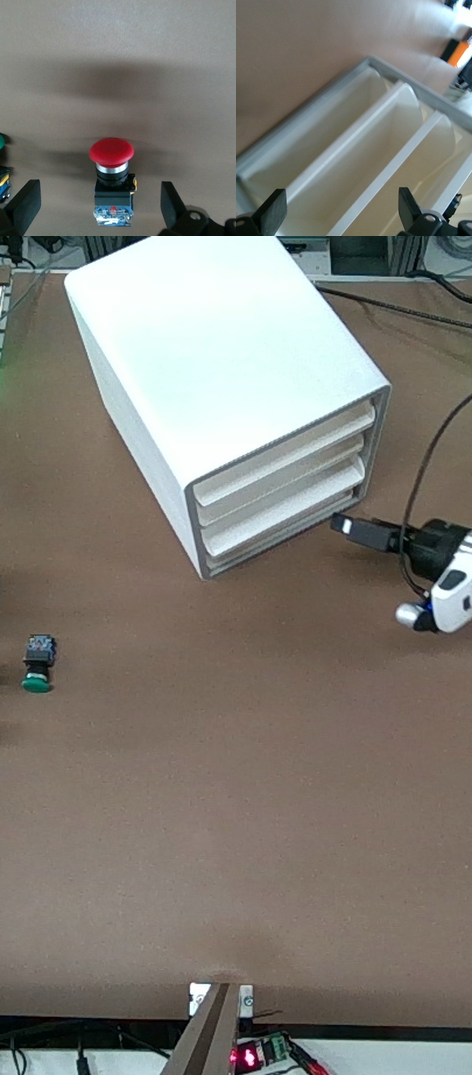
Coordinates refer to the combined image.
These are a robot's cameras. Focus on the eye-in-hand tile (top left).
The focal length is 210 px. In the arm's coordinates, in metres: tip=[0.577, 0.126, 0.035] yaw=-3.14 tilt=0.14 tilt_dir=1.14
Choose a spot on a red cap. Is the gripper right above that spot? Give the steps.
Red cap: at (112, 152)
Where the gripper would land: (104, 177)
Error right in the picture ≈ 0.007 m
Error up in the picture ≈ 0.022 m
Picture right, in the arm's axes = (cos(yaw), sin(yaw)) = (cos(-3.14), sin(-3.14)) = (-1.000, -0.002)
Picture up, in the arm's axes = (-sin(yaw), cos(yaw)) = (0.002, -1.000)
Move = error right × picture right + error up × picture up = 0.007 × (-1.000, -0.002) + 0.022 × (0.002, -1.000) = (-0.007, -0.022) m
Goal = tip + move = (0.577, 0.126) + (-0.007, -0.022) = (0.570, 0.104) m
Length of the move = √((-0.007)² + (-0.022)²) = 0.023 m
Lined up (within 0.02 m)? 0.023 ≥ 0.02, so no
